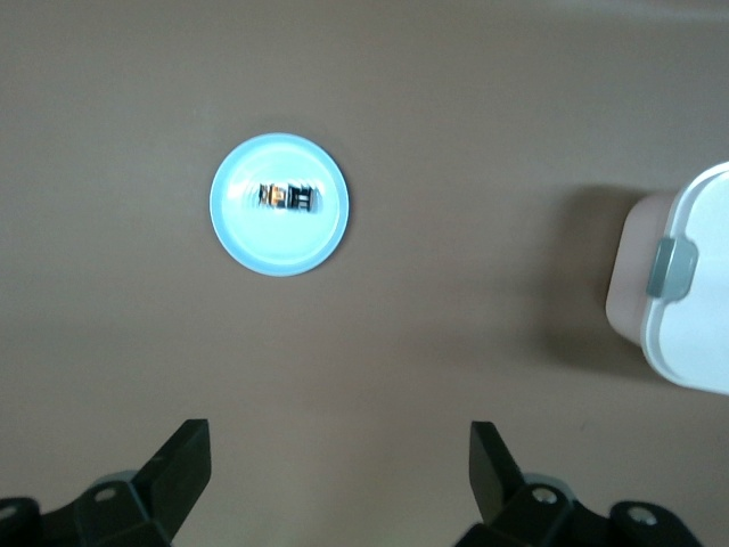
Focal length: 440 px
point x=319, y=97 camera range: 58cm
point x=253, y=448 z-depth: 65cm
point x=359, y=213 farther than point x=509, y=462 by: 48cm
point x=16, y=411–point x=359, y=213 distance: 59cm
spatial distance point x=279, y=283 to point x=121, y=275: 23cm
